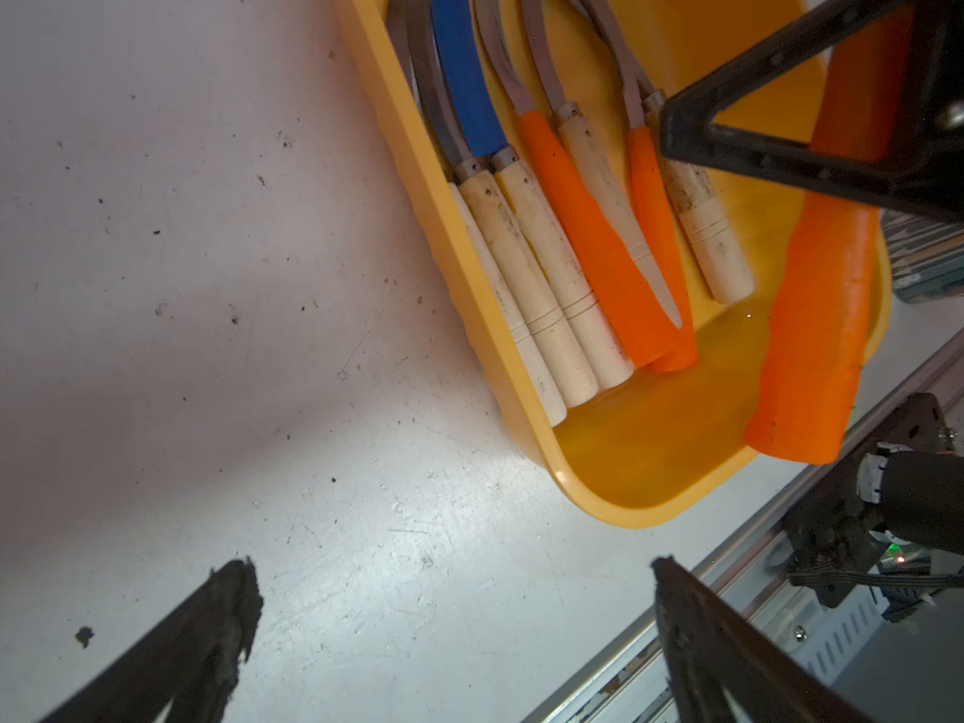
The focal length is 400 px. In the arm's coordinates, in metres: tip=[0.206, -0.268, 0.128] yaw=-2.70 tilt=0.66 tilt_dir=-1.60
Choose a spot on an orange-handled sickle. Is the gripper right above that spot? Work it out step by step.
Orange-handled sickle: at (820, 314)
Going straight down, the gripper lands at: (370, 488)
Gap right in the picture ≈ 0.145 m
Gap up in the picture ≈ 0.069 m
Picture right, in the arm's axes = (cos(yaw), sin(yaw)) = (cos(-2.70), sin(-2.70)) = (-0.904, -0.427)
Picture up, in the arm's axes = (-sin(yaw), cos(yaw)) = (0.427, -0.904)
Move = gap right × picture right + gap up × picture up = 0.145 × (-0.904, -0.427) + 0.069 × (0.427, -0.904) = (-0.102, -0.124) m
New position = tip + move = (0.206, -0.268) + (-0.102, -0.124) = (0.104, -0.392) m
Distance to move = √((-0.102)² + (-0.124)²) = 0.161 m
Lined up (within 0.02 m)? 0.161 ≥ 0.02, so no
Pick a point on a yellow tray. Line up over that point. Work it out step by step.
Yellow tray: at (643, 450)
Going straight down, the gripper lands at: (370, 488)
Gap right in the picture ≈ 0.135 m
Gap up in the picture ≈ 0.016 m
Picture right, in the arm's axes = (cos(yaw), sin(yaw)) = (cos(-2.70), sin(-2.70)) = (-0.904, -0.427)
Picture up, in the arm's axes = (-sin(yaw), cos(yaw)) = (0.427, -0.904)
Move = gap right × picture right + gap up × picture up = 0.135 × (-0.904, -0.427) + 0.016 × (0.427, -0.904) = (-0.115, -0.072) m
New position = tip + move = (0.206, -0.268) + (-0.115, -0.072) = (0.091, -0.340) m
Distance to move = √((-0.115)² + (-0.072)²) = 0.136 m
Lined up before the move (within 0.02 m)? 0.136 ≥ 0.02, so no
